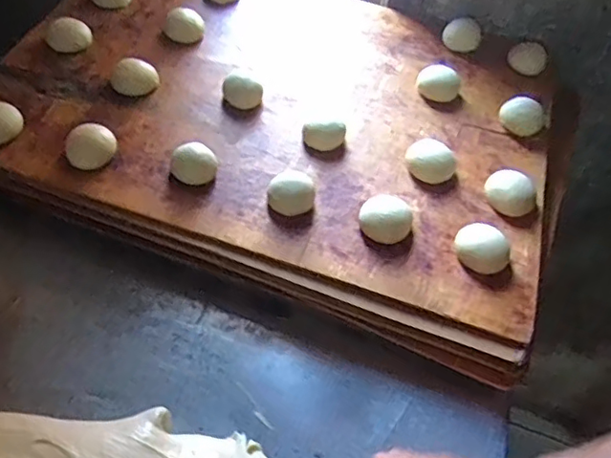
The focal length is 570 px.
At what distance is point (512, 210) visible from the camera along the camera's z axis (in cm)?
56.0

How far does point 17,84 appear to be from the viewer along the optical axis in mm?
609

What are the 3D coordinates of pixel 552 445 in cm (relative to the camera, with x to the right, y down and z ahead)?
(57.3, 50.2, 137.5)

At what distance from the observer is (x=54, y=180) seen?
0.53 meters

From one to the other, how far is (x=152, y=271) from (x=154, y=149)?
126 millimetres

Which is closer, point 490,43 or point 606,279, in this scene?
point 490,43

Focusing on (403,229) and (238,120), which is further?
(238,120)

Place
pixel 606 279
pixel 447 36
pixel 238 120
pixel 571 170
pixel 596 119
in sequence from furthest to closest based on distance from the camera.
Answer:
pixel 606 279 > pixel 571 170 > pixel 596 119 > pixel 447 36 > pixel 238 120

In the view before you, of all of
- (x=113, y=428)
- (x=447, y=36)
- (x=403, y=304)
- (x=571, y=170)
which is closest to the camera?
(x=113, y=428)

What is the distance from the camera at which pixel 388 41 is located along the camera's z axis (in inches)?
28.24

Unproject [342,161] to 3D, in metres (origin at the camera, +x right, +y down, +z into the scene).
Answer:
(0.038, -0.070, 0.585)

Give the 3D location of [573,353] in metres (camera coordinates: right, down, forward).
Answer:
(0.546, 0.253, 1.202)

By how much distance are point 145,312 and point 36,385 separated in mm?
105

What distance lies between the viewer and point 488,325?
492mm

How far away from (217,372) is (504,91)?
46.8 cm

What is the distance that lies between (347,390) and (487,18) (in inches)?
19.83

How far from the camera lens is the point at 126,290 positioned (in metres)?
0.52

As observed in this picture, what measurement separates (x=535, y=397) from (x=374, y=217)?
1020 mm

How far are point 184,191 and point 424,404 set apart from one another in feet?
0.94

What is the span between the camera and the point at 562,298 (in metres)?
1.09

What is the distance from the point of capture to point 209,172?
543 millimetres

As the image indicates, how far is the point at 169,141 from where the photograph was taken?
1.879 feet

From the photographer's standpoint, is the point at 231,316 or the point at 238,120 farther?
the point at 238,120
